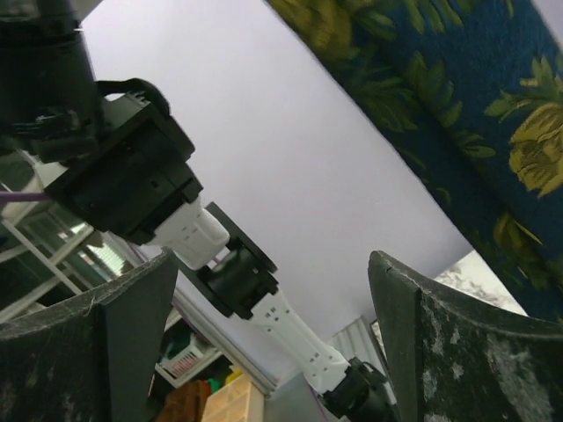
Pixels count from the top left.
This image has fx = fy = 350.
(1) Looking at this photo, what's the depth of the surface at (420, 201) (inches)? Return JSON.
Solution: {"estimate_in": 31.0}
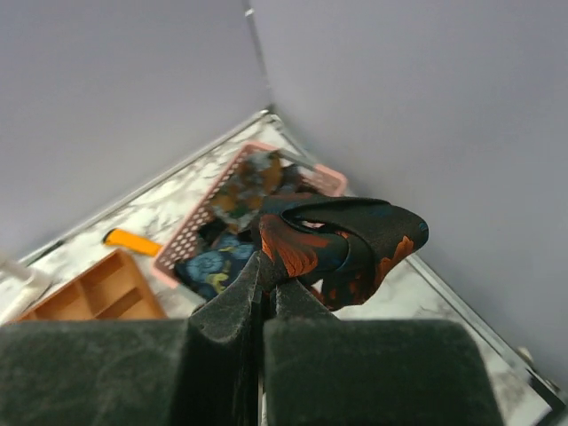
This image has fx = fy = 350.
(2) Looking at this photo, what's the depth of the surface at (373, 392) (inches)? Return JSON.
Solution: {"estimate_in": 1.1}
